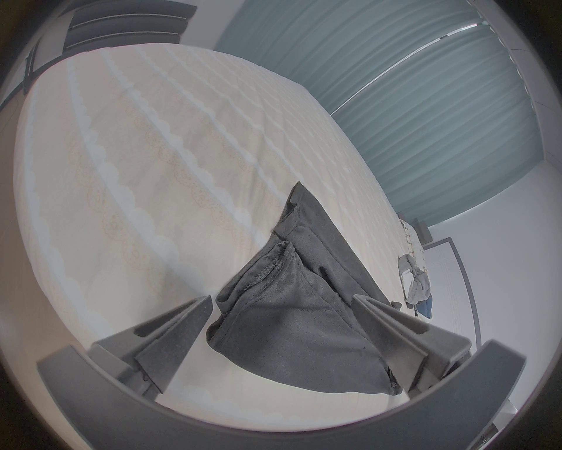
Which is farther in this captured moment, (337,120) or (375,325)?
(337,120)

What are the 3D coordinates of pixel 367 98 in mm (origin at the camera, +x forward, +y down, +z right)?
(1001, -1143, 789)

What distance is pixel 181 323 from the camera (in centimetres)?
5.8

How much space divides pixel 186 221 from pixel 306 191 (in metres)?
0.171

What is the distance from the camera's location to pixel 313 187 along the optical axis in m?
0.285

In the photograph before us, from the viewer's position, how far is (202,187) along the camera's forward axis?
0.455ft

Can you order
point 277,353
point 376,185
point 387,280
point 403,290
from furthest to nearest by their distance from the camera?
point 376,185
point 403,290
point 387,280
point 277,353

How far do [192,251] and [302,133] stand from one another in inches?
15.79

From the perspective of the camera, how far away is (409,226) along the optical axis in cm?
119.5

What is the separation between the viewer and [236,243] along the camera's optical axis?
0.142m

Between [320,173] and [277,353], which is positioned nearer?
[277,353]

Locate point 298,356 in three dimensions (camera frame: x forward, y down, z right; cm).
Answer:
(12.1, 13.0, 1.8)

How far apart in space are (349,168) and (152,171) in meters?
0.625

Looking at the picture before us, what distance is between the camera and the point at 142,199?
0.317 feet

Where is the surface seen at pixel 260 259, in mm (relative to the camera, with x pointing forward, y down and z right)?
(146, 33, -20)

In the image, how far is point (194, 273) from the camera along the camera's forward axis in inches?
4.22

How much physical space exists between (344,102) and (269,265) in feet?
5.373

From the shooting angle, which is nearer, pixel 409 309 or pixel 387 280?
pixel 387 280

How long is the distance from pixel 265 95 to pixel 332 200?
1.143ft

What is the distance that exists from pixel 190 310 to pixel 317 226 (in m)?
0.187

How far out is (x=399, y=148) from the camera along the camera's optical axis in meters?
1.133

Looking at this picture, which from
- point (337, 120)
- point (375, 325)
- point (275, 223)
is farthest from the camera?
point (337, 120)

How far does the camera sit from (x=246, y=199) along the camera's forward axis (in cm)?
17.0
